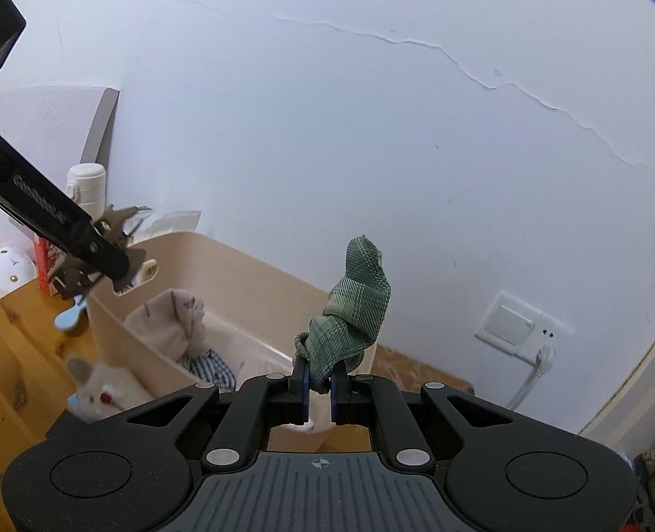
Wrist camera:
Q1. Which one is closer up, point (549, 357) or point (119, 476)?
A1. point (119, 476)

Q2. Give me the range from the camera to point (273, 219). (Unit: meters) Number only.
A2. 0.505

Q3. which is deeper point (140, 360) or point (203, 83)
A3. point (203, 83)

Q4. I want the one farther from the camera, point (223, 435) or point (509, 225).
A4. point (509, 225)

